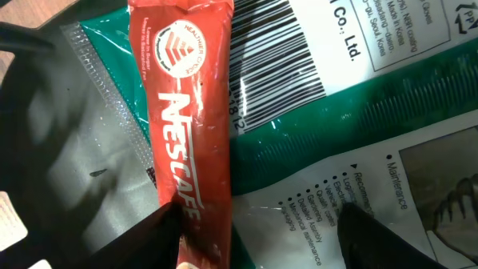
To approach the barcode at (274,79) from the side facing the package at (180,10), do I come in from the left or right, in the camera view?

left

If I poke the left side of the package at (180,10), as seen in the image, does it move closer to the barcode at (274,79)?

yes

